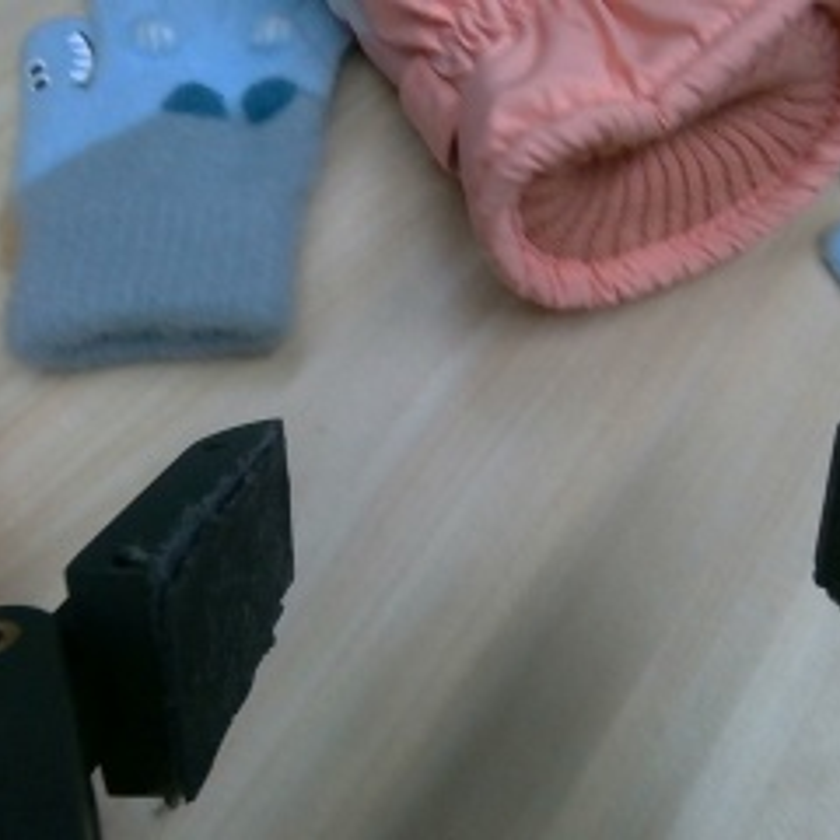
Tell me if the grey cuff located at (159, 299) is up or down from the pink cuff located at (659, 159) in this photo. Down.
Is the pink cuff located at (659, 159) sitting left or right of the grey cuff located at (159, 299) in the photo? Right.
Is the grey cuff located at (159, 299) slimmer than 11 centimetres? Yes.
